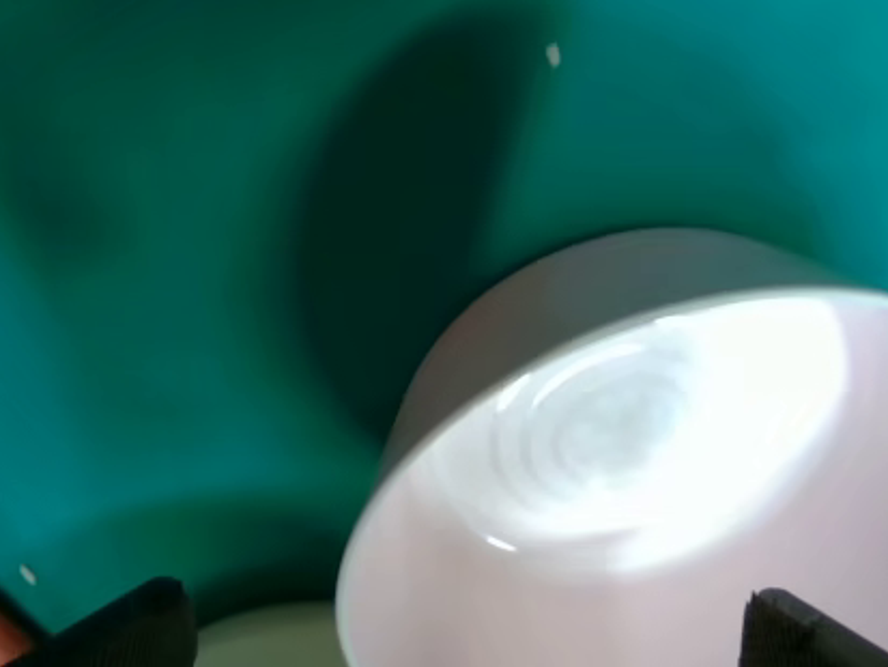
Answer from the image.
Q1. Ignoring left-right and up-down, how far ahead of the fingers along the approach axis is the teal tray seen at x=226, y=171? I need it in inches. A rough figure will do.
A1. Roughly 2 inches

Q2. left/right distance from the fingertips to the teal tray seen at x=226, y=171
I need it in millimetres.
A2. Left 40 millimetres

